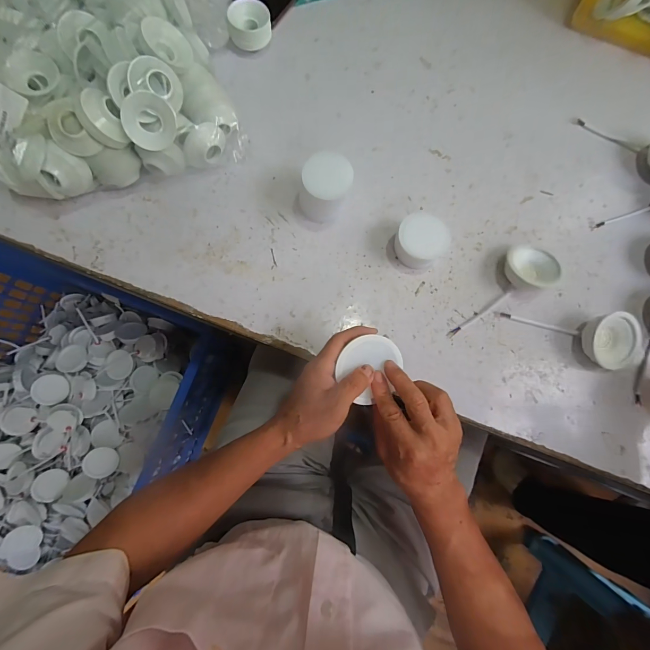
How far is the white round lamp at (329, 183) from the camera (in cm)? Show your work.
Edges: (325, 151), (325, 223)
Actual size ≈ 9.0 cm
Size in pixels = 223 − 151 = 72 px
Focal length ≈ 330 px
Depth = focal length × actual size / size in pixels = 330 × 9.0 / 72 = 41.2 cm
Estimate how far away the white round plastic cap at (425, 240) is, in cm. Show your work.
Edges: (421, 211), (421, 269)
Actual size ≈ 7.5 cm
Size in pixels = 269 − 211 = 58 px
Depth = focal length × actual size / size in pixels = 330 × 7.5 / 58 = 42.7 cm
